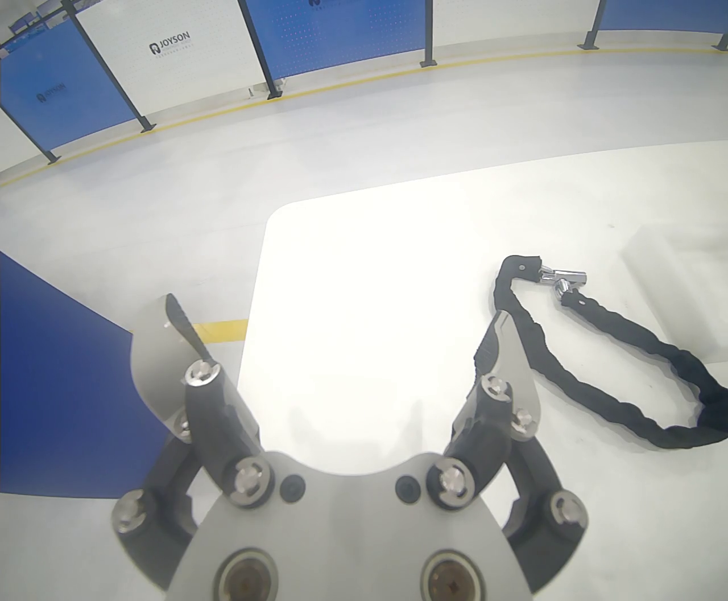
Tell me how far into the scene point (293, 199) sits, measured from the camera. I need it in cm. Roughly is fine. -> Close to 159 centimeters.
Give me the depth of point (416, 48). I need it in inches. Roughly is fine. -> About 92 inches.
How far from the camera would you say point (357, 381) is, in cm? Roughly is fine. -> Roughly 32 centimeters from the viewpoint.
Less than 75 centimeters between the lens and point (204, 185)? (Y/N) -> N
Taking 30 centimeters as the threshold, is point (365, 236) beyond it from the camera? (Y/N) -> Y
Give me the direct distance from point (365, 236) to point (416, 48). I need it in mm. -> Roughly 2938 millimeters in a straight line.
